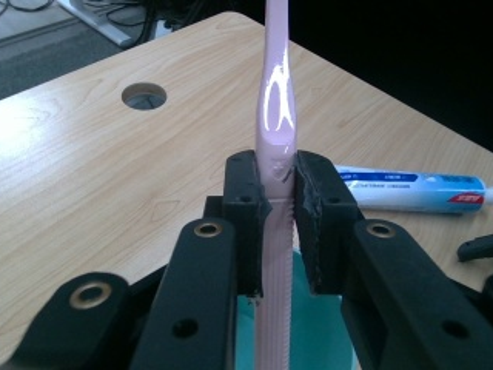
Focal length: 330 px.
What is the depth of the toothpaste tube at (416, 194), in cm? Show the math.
Physical size: about 3.5 cm
Edges: (416, 210), (418, 173)
Apparent size = sqrt((418 - 416)^2 + (210 - 173)^2) = 37 px
Depth = focal length * physical size / apparent size = 330 * 3.5 / 37 = 31.2 cm
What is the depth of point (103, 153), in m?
0.313
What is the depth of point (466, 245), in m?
0.290
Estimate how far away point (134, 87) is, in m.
0.382
